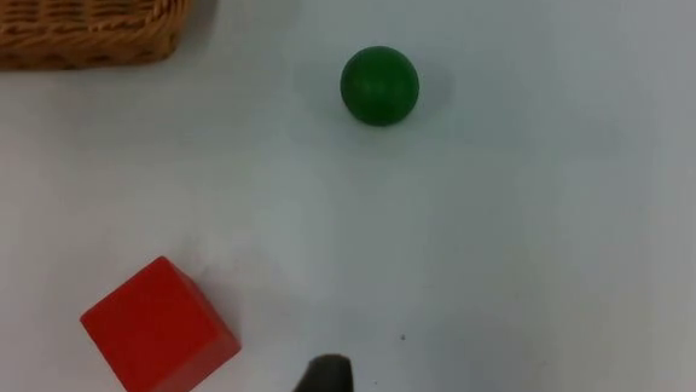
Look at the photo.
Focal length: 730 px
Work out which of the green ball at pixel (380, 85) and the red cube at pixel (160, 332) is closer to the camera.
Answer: the red cube
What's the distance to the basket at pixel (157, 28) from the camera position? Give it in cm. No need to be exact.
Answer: about 37 cm
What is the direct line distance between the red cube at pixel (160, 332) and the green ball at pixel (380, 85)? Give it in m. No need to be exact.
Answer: about 0.17 m
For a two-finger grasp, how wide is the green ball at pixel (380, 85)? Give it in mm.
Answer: about 44 mm
